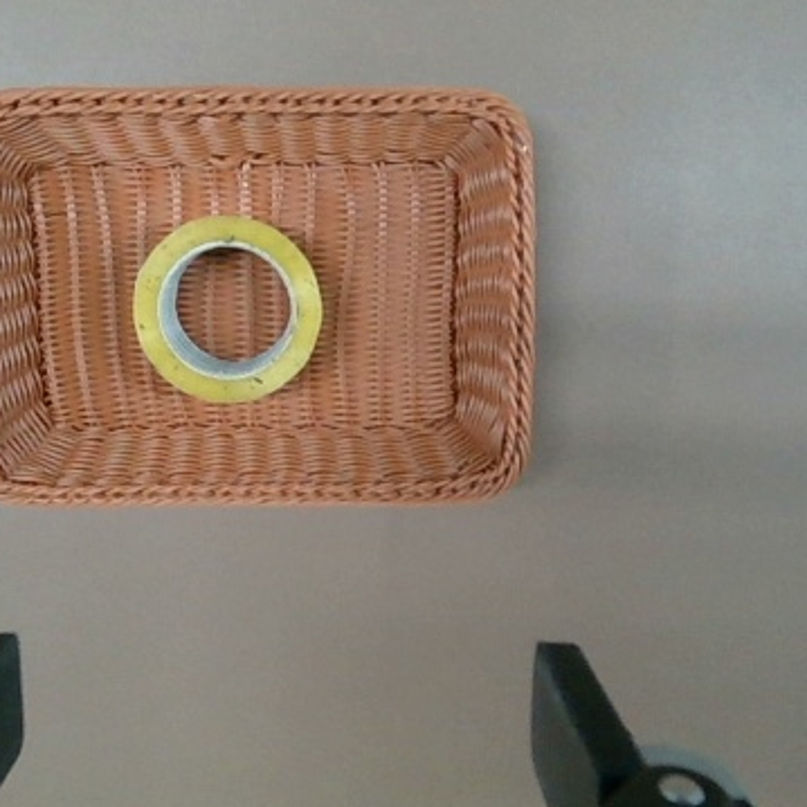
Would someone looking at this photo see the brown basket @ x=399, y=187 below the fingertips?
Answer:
No.
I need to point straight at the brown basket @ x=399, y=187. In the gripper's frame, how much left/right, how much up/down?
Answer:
5.2 cm to the right; 13.8 cm up.
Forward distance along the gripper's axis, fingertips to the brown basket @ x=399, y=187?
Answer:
Roughly 41.1 cm.
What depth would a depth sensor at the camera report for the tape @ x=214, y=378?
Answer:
Roughly 52.5 cm.
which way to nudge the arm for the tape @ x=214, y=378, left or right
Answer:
Left.
